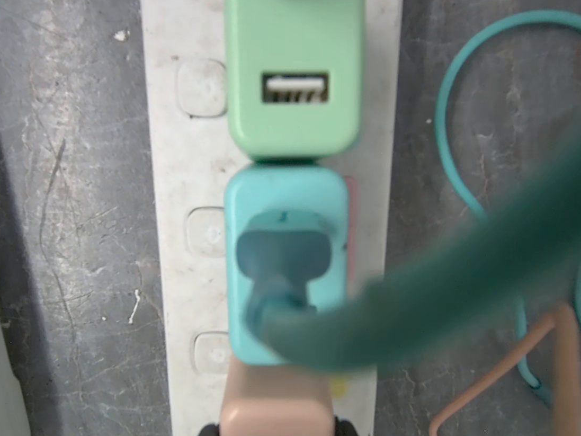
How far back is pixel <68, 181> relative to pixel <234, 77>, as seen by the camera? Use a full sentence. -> The depth of pixel <68, 181> exceeds that of pixel <234, 77> by 76 mm.
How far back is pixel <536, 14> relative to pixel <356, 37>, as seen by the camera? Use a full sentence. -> The depth of pixel <536, 14> exceeds that of pixel <356, 37> by 73 mm.
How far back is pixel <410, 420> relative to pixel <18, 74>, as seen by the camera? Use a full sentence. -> The depth of pixel <410, 420> exceeds that of pixel <18, 74> by 35 mm.
